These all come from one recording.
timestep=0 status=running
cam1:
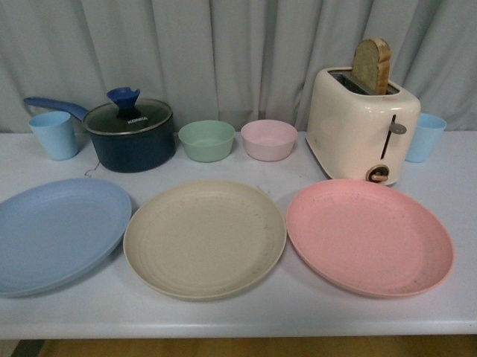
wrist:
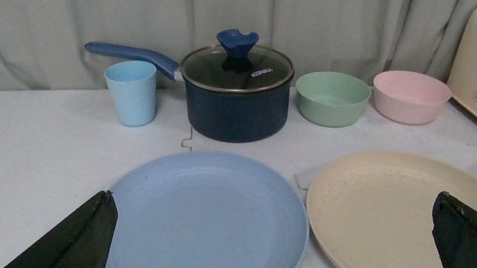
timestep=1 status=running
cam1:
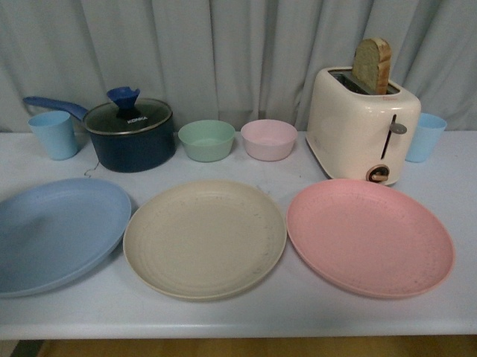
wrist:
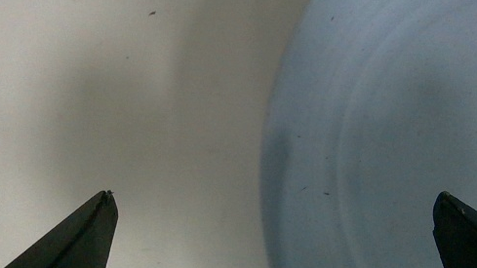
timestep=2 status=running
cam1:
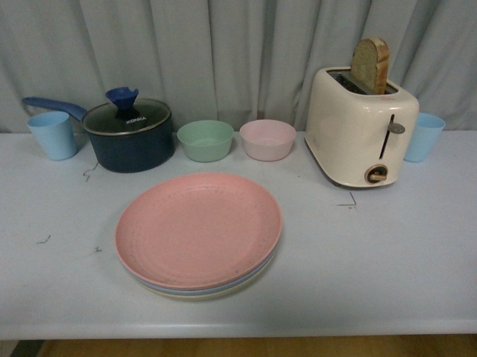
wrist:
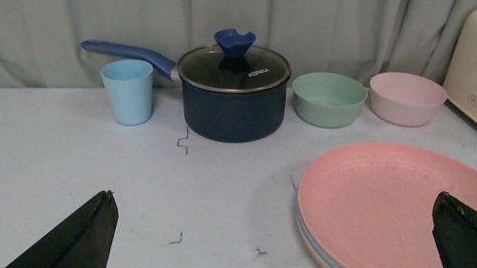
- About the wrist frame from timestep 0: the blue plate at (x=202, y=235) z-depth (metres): 0.420
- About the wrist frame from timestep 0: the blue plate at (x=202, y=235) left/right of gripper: left
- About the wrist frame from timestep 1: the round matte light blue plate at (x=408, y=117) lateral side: right
